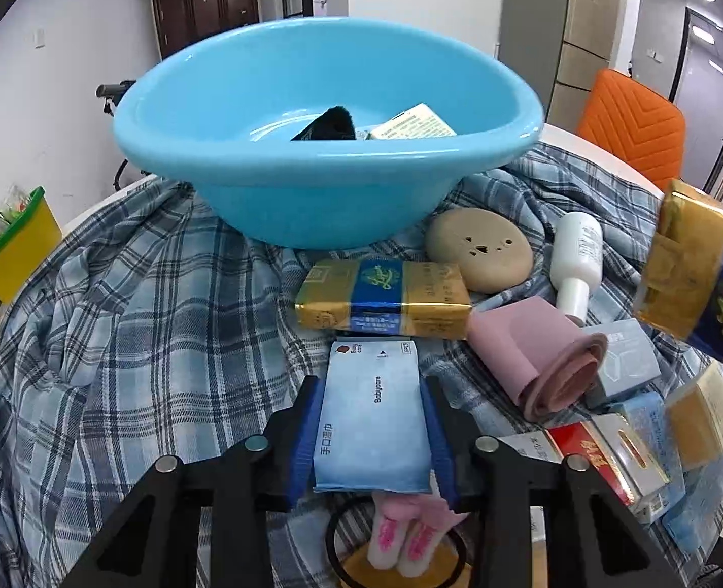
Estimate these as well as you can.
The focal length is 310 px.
Find a pink roll. Give the pixel, then the depth in cm. (Use 'absent' if it's out of view.)
Answer: [539, 362], 12 cm
Locate a white bottle with one point. (Use 'absent' if it's out of view.)
Answer: [577, 261]
Locate the tan round disc with one point. (Use 'absent' if it's out of view.)
Answer: [478, 251]
